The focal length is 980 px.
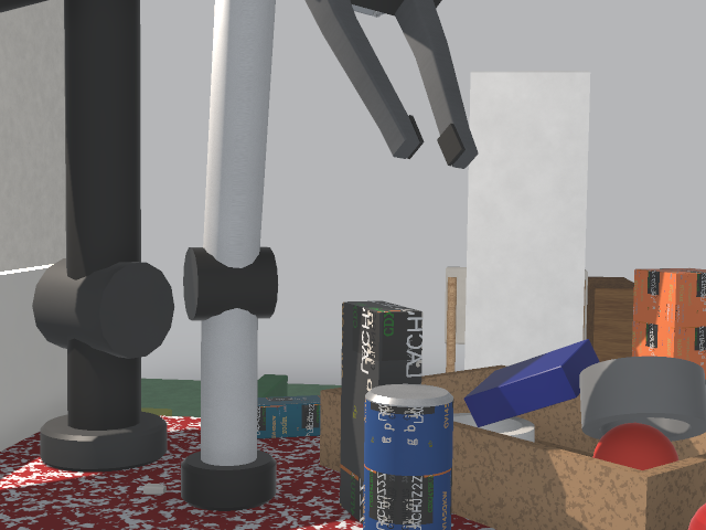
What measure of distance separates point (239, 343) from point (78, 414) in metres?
0.230

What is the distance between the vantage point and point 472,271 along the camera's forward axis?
7.304 ft

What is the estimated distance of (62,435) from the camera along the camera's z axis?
947 mm

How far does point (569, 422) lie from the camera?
1041mm

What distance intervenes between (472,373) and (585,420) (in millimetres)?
262

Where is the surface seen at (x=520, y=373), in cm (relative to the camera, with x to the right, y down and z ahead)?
(16.1, 10.4, 93.8)

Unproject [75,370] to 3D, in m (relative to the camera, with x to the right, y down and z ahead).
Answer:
(-0.272, 0.103, 0.966)

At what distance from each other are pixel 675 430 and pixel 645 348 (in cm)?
17.0

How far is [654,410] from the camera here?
2.591ft

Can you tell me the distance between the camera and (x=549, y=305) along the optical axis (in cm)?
220.9

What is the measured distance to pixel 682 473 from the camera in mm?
702

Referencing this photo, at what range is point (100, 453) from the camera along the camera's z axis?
940 mm

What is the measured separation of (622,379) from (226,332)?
1.094ft

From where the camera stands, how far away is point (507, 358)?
7.312 feet

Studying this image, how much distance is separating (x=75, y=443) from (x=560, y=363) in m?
0.464

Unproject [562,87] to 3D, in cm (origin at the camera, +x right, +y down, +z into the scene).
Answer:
(46.6, -39.4, 217.4)

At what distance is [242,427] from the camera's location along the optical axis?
2.768ft

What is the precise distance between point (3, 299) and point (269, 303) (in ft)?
1.108
